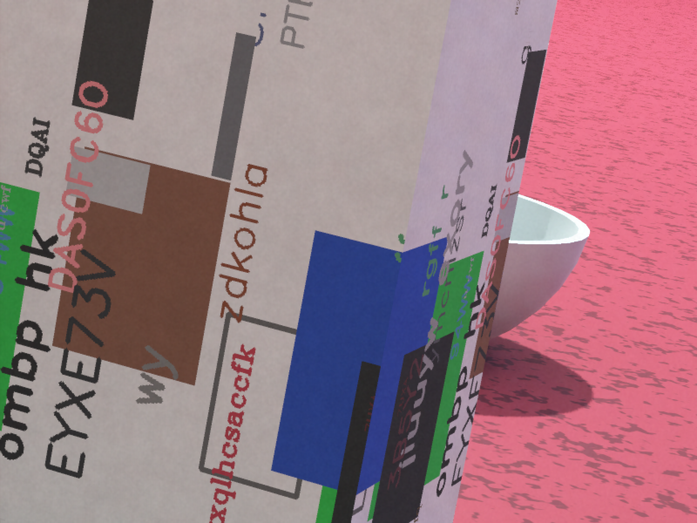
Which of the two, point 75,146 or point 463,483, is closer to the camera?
point 75,146

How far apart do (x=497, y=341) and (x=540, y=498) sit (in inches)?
5.82

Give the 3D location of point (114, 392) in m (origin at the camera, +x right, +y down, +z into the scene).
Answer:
(-0.038, 0.021, 0.391)

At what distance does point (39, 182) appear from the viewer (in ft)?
1.28

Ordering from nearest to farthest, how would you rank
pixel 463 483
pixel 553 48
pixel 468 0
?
pixel 468 0 → pixel 463 483 → pixel 553 48

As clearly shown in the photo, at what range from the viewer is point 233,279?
38.1 cm

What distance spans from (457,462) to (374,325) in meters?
0.06

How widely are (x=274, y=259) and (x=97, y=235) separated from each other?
0.03m

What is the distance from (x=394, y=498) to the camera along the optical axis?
398mm

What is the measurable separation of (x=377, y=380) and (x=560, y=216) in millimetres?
299

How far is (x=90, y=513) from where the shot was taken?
39.5 centimetres

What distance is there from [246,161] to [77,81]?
3.1 centimetres

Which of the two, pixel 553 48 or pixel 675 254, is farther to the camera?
pixel 553 48

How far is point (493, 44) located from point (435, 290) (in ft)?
0.13

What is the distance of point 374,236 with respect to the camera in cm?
37.2

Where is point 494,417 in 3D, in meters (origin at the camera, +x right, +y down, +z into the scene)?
(0.035, 0.038, 0.586)

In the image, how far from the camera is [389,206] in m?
0.37

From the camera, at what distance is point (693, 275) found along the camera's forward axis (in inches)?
32.60

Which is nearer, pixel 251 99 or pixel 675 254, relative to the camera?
pixel 251 99

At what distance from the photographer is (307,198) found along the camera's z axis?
375 mm

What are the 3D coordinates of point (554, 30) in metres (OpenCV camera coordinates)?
(0.140, -0.157, 1.656)

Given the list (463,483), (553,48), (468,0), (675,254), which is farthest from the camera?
(553,48)

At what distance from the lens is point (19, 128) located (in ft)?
1.28
